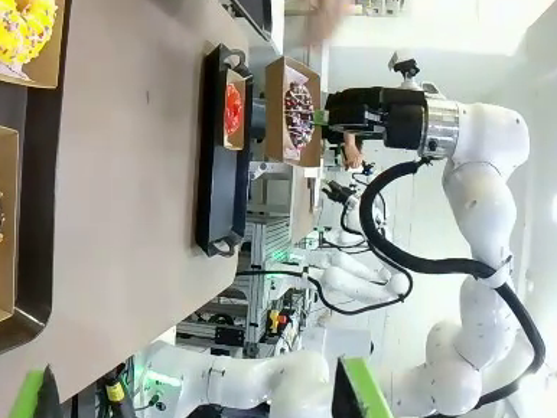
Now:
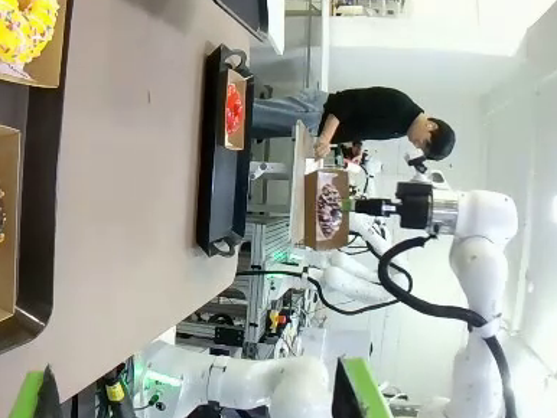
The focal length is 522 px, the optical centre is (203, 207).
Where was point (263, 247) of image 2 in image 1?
[263, 247]
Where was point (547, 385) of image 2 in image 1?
[548, 384]
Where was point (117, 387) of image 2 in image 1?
[117, 387]
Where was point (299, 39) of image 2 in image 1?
[298, 39]
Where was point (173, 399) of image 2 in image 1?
[174, 400]
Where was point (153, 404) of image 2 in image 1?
[153, 404]
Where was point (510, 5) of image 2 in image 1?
[509, 4]
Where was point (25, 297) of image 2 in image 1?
[24, 297]
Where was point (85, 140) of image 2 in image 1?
[84, 140]
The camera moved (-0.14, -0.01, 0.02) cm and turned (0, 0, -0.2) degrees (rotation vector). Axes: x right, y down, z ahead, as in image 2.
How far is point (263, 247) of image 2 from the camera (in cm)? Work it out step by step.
Same point in image 1: (263, 247)
Lens distortion: small
Without the rotation = (263, 247) rotated by (0, 0, 0.2) degrees = (263, 247)
Shift in x = 263 - 263 = 0 px, too small to triangulate
Estimated depth ≈ 270.0 cm
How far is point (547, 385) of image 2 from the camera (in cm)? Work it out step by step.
Same point in image 1: (548, 384)
Lens distortion: too large to triangulate
Estimated depth ≈ 271.3 cm
